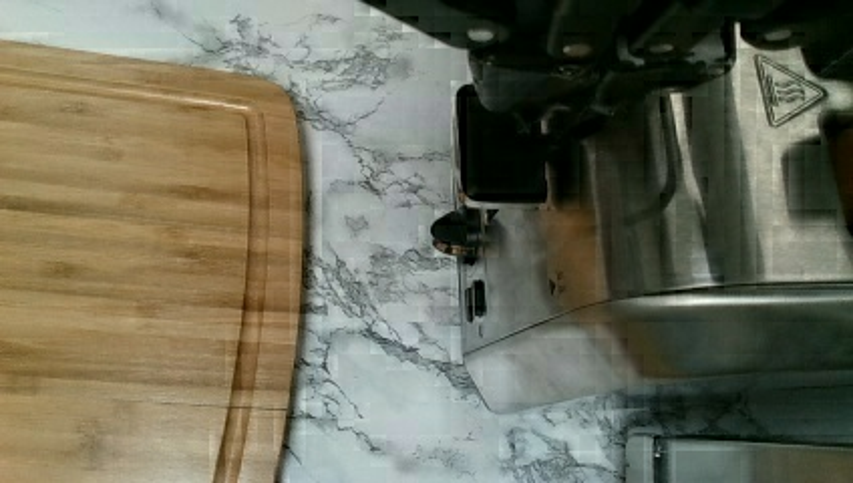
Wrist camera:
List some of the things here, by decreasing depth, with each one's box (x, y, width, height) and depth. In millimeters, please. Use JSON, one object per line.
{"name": "wooden cutting board", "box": [0, 42, 304, 441], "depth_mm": 295}
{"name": "silver metal appliance", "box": [457, 42, 396, 371], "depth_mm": 163}

